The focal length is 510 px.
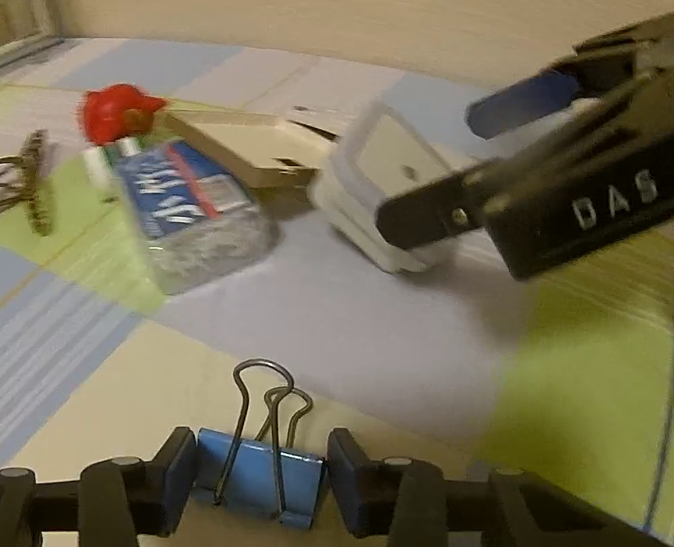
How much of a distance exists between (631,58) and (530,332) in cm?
12.0

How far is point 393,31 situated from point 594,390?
31.2 cm

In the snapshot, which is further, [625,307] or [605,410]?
[625,307]

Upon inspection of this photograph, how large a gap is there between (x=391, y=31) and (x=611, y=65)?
0.809 feet

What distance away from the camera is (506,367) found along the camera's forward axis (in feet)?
0.637

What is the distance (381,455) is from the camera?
16.8 cm

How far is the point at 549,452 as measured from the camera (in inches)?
6.60

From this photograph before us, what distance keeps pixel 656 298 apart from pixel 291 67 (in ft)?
1.034

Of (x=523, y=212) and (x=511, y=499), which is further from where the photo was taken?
(x=523, y=212)

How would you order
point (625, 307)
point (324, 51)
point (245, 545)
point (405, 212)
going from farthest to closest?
1. point (324, 51)
2. point (625, 307)
3. point (405, 212)
4. point (245, 545)

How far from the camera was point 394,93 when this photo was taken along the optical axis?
14.18 inches

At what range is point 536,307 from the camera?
0.710ft

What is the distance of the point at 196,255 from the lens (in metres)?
0.212

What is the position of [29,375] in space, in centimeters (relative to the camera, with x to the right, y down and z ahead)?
(-13.0, 4.2, 18.6)

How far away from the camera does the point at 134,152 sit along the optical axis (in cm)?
25.8

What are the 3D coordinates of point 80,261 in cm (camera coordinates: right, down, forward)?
(-12.8, -0.8, 23.5)

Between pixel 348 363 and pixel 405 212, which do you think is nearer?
pixel 405 212

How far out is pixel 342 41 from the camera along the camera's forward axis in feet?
1.320

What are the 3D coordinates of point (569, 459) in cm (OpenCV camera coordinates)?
(8.7, 6.5, 16.5)

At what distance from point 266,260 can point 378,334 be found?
65 millimetres

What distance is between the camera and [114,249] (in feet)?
0.791

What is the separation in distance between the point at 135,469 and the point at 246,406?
0.084 meters

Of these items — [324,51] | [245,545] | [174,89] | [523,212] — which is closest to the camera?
[523,212]
